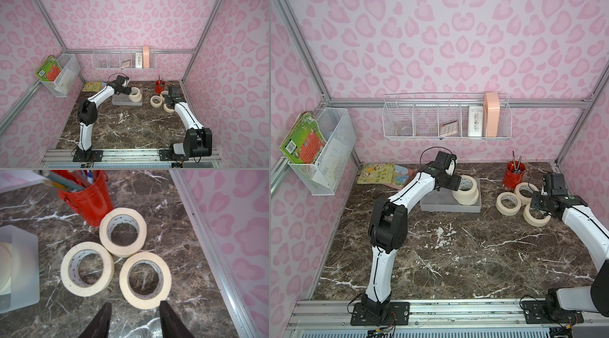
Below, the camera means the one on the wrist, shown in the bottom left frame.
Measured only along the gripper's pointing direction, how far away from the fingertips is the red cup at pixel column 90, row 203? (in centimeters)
14.9 cm
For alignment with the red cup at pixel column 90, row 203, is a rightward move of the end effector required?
no
